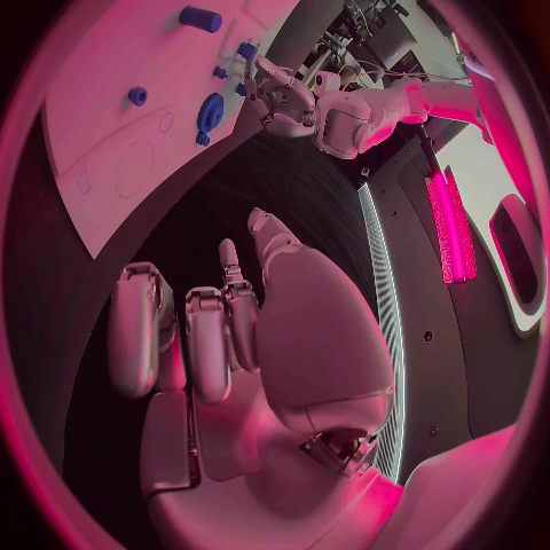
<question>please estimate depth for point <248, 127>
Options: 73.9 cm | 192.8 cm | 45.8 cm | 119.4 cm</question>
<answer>45.8 cm</answer>
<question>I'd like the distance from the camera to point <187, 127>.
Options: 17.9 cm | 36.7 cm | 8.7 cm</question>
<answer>17.9 cm</answer>
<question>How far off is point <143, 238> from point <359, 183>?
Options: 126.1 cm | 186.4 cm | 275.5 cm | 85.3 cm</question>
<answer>275.5 cm</answer>
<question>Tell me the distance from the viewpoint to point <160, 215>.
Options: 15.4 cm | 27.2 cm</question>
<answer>27.2 cm</answer>
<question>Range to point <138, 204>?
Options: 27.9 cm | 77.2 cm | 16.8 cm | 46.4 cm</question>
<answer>16.8 cm</answer>
